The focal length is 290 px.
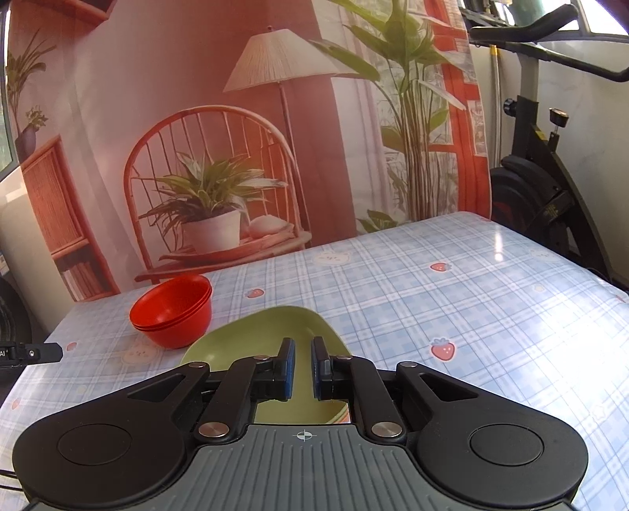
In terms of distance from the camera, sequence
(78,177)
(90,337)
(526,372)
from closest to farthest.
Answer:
(526,372) → (90,337) → (78,177)

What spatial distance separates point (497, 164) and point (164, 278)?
47.84 inches

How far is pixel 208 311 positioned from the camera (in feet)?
1.152

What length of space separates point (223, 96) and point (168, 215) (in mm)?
298

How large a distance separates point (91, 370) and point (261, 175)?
50.4cm

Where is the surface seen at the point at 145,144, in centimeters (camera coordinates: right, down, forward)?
(-34.4, -29.0, 54.2)

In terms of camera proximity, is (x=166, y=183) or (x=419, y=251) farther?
(x=166, y=183)

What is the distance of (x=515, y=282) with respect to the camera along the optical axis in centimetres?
30.9

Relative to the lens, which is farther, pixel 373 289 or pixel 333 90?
pixel 333 90

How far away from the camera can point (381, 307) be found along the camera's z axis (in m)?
0.341

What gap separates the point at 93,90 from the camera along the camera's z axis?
45.4cm

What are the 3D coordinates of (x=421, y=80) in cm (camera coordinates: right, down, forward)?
(27.9, -44.7, 52.6)

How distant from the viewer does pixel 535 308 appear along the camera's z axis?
260 mm

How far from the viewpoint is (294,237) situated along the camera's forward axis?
69.9 centimetres

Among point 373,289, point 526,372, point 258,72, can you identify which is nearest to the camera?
point 526,372

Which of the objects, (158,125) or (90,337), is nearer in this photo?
(90,337)

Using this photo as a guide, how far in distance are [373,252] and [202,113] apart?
1.472ft

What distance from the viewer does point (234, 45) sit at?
464mm

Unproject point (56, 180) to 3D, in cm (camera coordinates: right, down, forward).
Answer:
(-62.9, -24.2, 53.2)

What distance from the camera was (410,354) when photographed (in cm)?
26.7

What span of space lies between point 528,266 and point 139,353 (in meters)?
0.562

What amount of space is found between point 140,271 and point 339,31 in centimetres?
75.1

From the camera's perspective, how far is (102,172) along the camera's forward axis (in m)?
0.554
